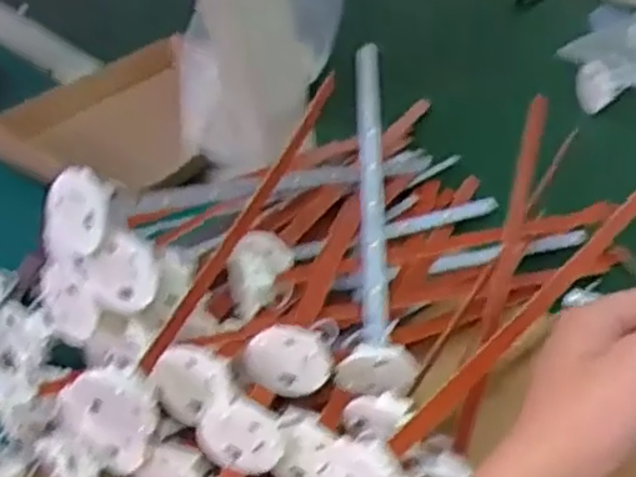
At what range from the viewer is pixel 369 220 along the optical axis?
46.8cm

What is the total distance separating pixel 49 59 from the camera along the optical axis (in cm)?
82.6

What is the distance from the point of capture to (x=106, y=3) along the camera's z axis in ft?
3.695

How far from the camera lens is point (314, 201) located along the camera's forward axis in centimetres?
52.6

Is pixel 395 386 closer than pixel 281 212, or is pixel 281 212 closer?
pixel 395 386

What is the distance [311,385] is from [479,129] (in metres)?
0.345

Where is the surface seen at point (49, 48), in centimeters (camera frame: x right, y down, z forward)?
(-27.7, -19.7, 84.2)

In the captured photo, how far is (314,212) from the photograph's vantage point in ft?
1.700

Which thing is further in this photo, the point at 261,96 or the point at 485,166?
the point at 485,166

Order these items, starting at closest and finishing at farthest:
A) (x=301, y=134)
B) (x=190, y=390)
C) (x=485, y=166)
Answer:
(x=190, y=390) → (x=301, y=134) → (x=485, y=166)

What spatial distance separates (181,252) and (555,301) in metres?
0.204

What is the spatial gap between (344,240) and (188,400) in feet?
0.489

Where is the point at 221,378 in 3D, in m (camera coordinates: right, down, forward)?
(-0.043, 0.063, 0.361)

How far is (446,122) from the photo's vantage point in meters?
0.663

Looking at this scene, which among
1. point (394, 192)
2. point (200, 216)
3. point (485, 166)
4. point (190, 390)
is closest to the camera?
point (190, 390)

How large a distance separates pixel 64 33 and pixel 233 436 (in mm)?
800

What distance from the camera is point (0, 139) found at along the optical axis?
702 millimetres

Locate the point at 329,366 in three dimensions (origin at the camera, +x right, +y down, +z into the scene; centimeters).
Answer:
(0.5, 6.0, 37.6)

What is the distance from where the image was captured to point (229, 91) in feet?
1.787

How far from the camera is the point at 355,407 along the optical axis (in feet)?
1.245

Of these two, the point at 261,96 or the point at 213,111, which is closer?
the point at 261,96

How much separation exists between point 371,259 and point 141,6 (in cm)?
89.6
